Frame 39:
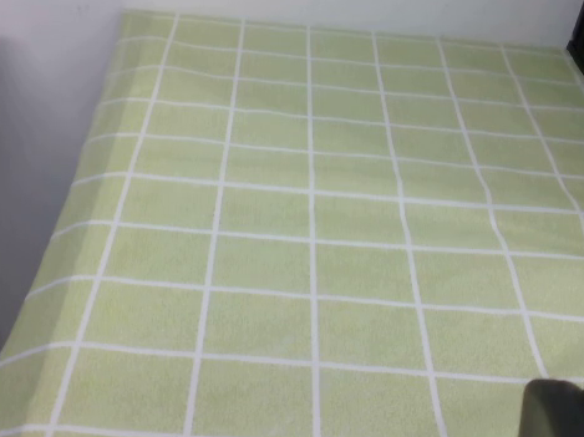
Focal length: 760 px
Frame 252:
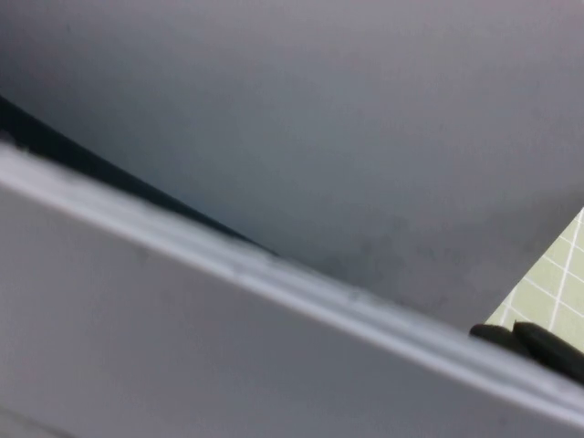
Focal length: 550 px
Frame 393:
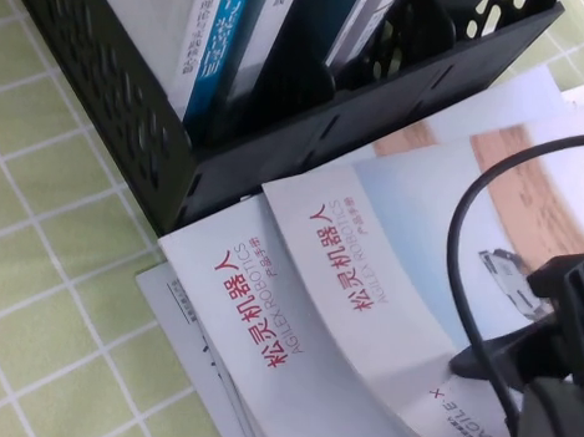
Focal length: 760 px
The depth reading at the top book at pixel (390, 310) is 0.42 m.
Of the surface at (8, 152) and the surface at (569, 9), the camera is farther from the surface at (569, 9).
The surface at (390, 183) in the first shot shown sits 0.43 m from the camera.
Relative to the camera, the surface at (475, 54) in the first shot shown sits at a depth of 0.58 m.
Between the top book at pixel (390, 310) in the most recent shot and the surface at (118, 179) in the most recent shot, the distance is 0.18 m.
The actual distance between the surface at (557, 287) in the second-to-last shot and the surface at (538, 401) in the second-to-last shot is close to 0.55 m.
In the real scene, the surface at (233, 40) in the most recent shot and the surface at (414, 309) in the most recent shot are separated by 0.18 m, point to point.
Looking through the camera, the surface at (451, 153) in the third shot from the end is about 0.46 m away.
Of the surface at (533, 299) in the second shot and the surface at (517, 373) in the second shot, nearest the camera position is the surface at (517, 373) in the second shot.
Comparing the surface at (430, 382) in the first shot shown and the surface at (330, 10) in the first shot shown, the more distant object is the surface at (330, 10) in the first shot shown.
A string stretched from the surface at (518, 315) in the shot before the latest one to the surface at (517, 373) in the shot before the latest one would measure 0.48 m.
